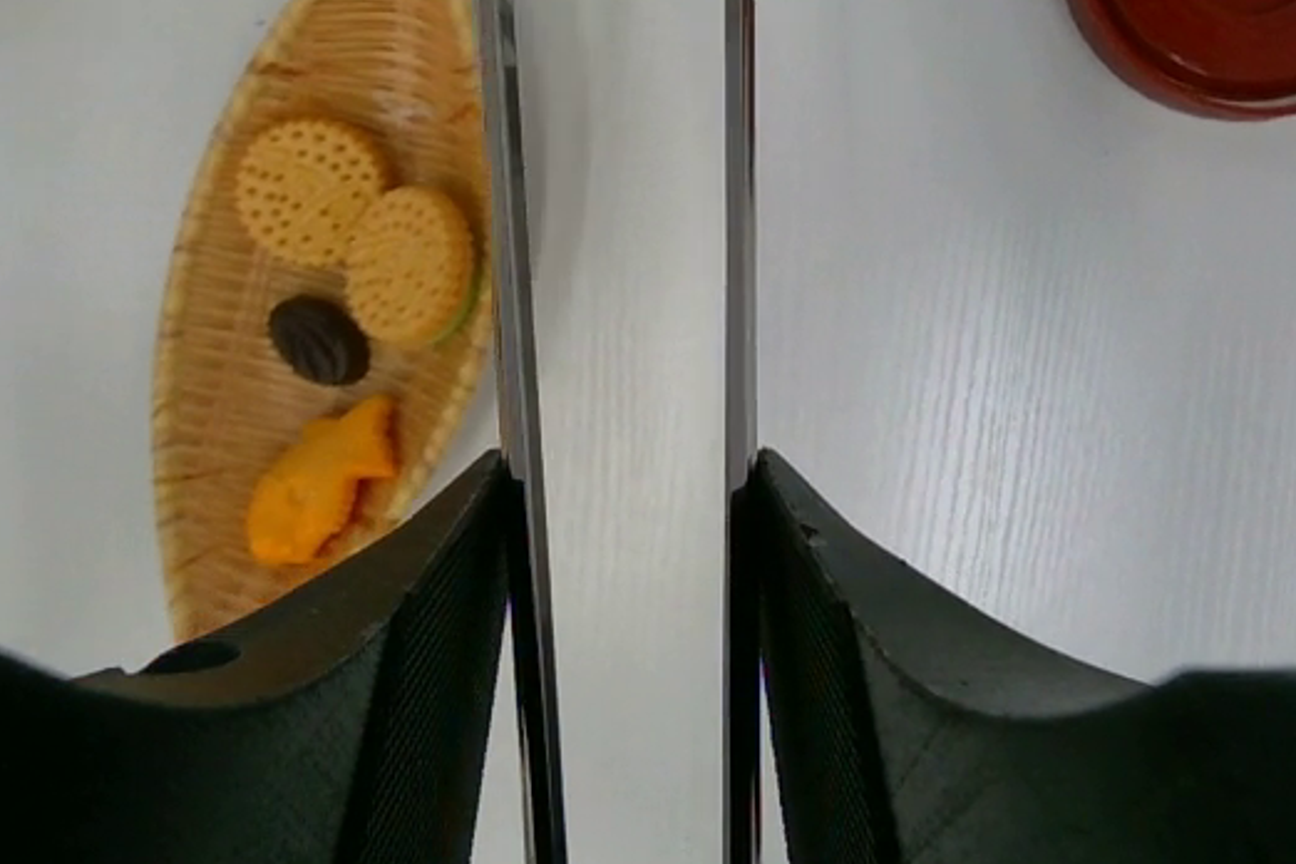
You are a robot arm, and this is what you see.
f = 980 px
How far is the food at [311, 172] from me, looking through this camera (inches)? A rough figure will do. 12in
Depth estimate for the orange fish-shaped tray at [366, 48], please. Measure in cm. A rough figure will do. 31cm
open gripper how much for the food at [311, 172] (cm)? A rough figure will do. 4cm
